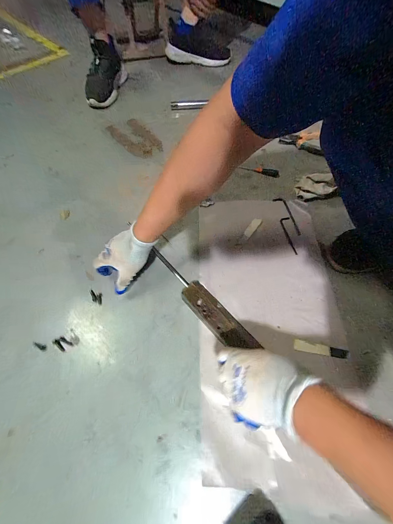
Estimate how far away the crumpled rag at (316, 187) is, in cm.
60.0
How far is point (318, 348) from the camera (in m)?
0.436
